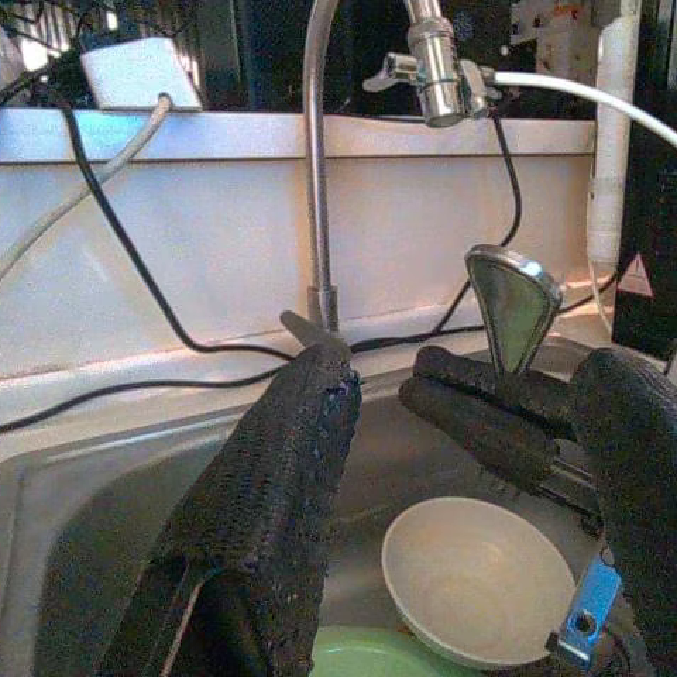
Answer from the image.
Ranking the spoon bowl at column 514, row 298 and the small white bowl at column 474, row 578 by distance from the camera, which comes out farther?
the small white bowl
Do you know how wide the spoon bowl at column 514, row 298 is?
3.1 cm
